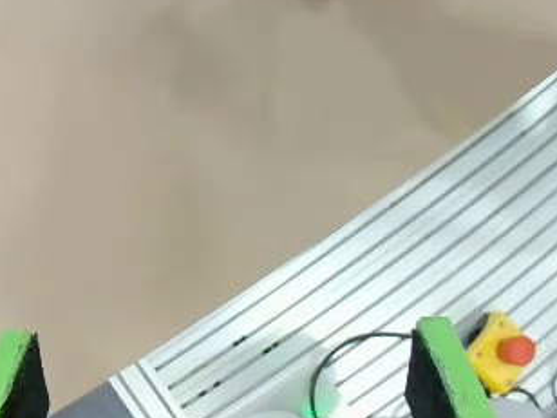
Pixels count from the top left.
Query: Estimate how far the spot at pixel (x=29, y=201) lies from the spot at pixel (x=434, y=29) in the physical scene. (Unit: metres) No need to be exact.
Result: 0.50
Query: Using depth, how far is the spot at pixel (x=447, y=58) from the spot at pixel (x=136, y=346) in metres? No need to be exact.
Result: 0.47
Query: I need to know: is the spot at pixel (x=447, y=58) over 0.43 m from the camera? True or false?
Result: true
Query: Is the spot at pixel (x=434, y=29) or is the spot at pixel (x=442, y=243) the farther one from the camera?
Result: spot at pixel (x=442, y=243)
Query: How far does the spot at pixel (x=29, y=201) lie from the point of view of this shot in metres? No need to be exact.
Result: 0.70
